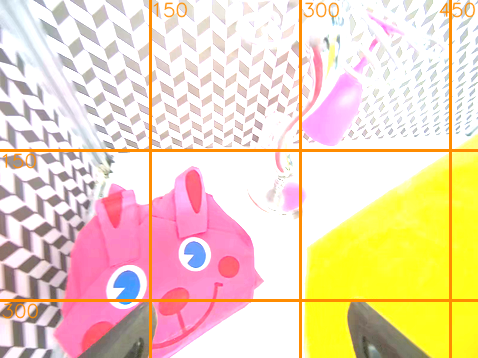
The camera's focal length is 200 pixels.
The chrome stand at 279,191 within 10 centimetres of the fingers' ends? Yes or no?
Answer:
No
